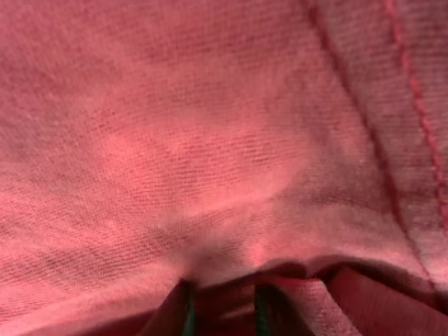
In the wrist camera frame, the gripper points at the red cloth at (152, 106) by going up.
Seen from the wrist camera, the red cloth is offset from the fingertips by 0.5 inches left.
